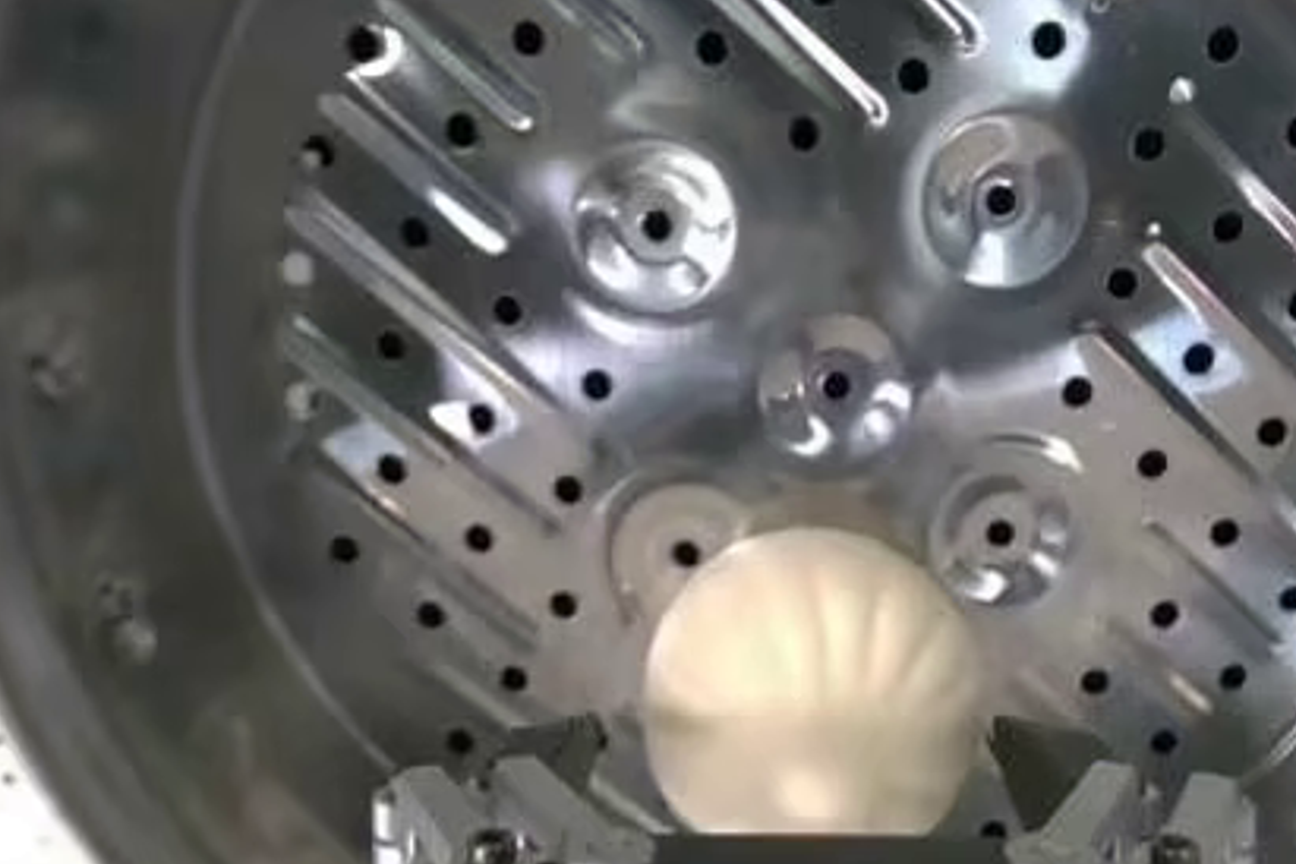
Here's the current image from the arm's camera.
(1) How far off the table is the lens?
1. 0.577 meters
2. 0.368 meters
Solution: 2
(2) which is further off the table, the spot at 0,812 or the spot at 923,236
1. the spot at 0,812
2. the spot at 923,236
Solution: 2
